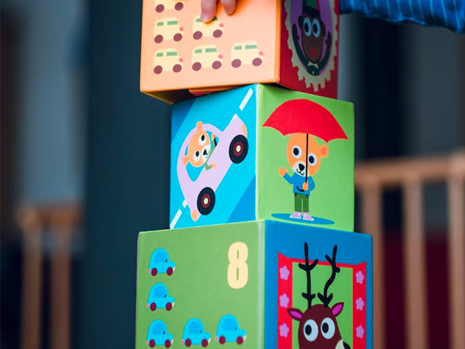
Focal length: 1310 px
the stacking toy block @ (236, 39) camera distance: 91.4 centimetres
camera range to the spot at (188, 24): 93.8 centimetres
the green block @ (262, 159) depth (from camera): 90.0 centimetres
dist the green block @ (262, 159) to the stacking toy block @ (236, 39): 8.6 centimetres
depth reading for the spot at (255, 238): 87.3 centimetres
